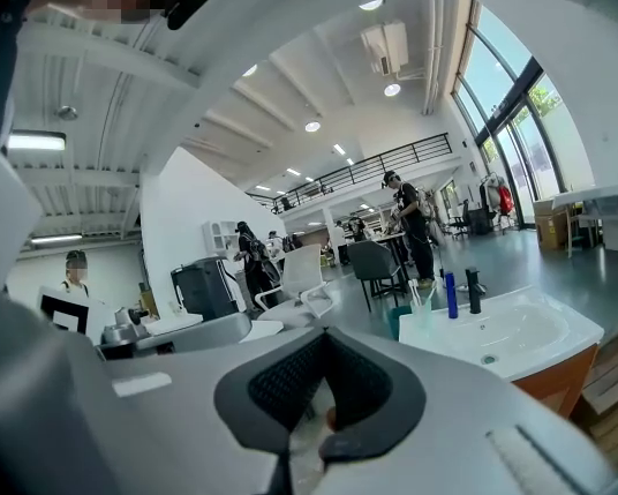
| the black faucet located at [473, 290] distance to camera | 1.4 feet |
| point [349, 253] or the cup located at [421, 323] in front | the cup located at [421, 323] |
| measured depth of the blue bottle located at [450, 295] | 1.6 feet |
